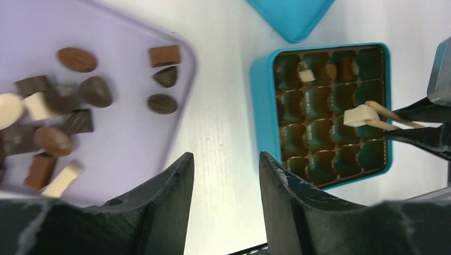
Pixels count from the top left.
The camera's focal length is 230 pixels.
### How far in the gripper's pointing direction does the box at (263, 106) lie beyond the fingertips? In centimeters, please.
Counting only the direction the gripper points, the box at (263, 106) is ahead of the jaw tips by 12.0 centimeters.

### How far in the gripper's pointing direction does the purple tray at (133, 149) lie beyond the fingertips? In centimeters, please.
Counting only the direction the gripper points, the purple tray at (133, 149) is ahead of the jaw tips by 7.6 centimeters.

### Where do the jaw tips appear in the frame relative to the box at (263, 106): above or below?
In the frame, the jaw tips are below the box at (263, 106).

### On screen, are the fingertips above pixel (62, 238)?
Yes.

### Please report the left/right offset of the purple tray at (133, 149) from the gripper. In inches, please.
The left/right displacement of the purple tray at (133, 149) relative to the tool tip is 4.4 inches to the left.

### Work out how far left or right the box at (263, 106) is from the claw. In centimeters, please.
For the fingers to line up with the box at (263, 106), the hand should shift 4.5 centimeters to the right.

